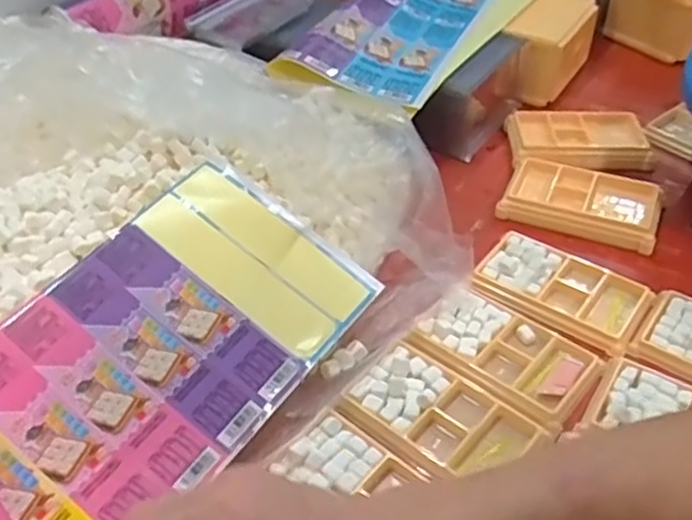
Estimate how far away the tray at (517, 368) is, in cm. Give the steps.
Edges: (434, 307), (583, 400)
Physical span ≈ 13.4 cm
Span in pixels = √((583 − 434)² + (400 − 307)²) = 176 px
Focal length ≈ 700 px
Depth = focal length × physical span ÷ span in pixels = 700 × 13.4 ÷ 176 = 53.3 cm
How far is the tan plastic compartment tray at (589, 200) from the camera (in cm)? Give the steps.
Edges: (508, 183), (659, 221)
Physical span ≈ 14.7 cm
Span in pixels = √((659 − 508)² + (221 − 183)²) = 156 px
Depth = focal length × physical span ÷ span in pixels = 700 × 14.7 ÷ 156 = 66.0 cm
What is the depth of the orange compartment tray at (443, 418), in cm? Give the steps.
Edges: (336, 406), (551, 439)
Physical span ≈ 15.5 cm
Span in pixels = √((551 − 336)² + (439 − 406)²) = 218 px
Depth = focal length × physical span ÷ span in pixels = 700 × 15.5 ÷ 218 = 49.8 cm
